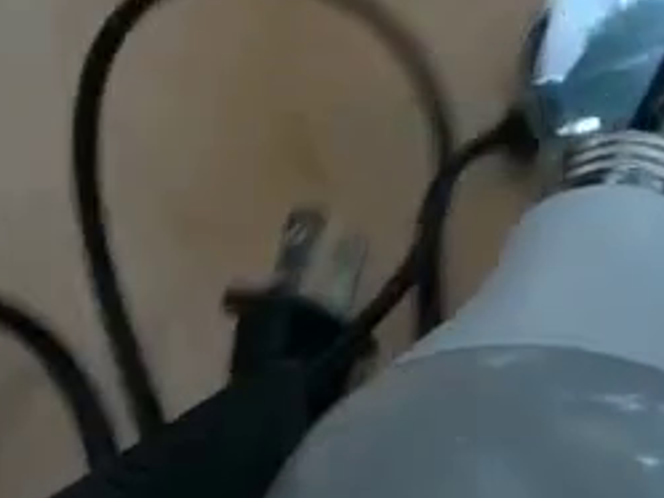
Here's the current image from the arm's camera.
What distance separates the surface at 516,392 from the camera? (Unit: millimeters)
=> 66 millimeters.
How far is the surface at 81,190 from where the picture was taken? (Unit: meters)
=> 0.181 meters.
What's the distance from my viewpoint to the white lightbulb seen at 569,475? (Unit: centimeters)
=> 6.2 centimeters.
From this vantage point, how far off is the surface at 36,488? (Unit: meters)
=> 0.150 meters.
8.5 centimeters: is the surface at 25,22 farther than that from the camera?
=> Yes.
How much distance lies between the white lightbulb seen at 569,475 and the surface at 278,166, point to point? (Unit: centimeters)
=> 13.0 centimeters.
